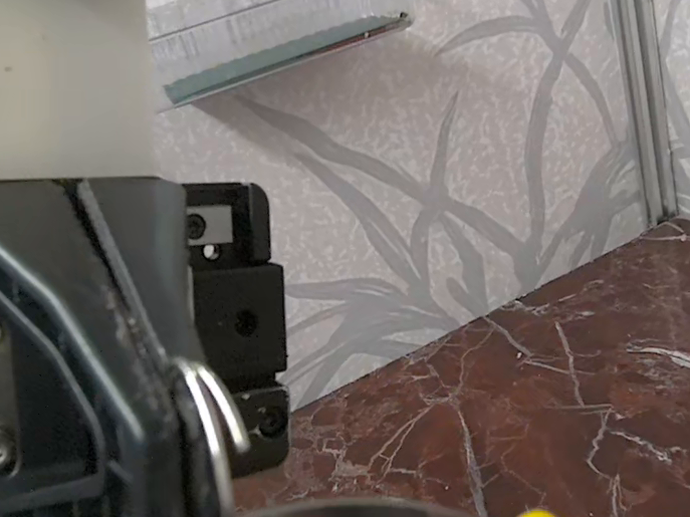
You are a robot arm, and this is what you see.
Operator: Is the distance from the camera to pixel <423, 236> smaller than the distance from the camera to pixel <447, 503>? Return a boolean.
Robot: False
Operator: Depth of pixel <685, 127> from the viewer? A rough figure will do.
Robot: 32 inches
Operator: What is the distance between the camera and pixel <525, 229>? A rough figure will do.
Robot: 34 inches
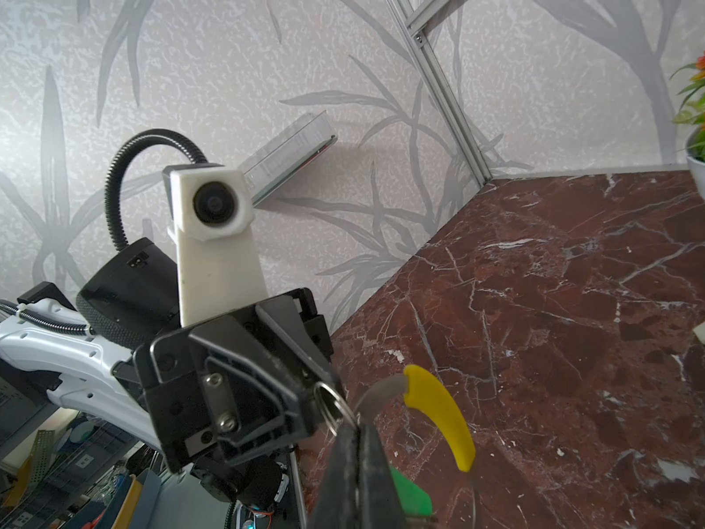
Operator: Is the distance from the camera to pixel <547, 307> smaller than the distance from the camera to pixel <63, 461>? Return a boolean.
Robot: True
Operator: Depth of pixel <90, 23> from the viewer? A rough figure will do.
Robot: 21 inches
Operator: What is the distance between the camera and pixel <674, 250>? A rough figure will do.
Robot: 14 inches
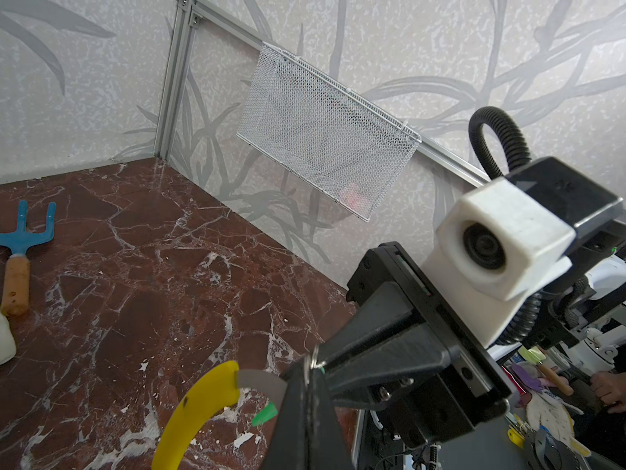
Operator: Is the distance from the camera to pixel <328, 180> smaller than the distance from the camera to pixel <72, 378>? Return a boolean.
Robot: False
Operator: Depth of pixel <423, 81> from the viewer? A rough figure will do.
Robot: 21 inches
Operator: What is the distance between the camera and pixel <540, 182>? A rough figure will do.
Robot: 4 inches
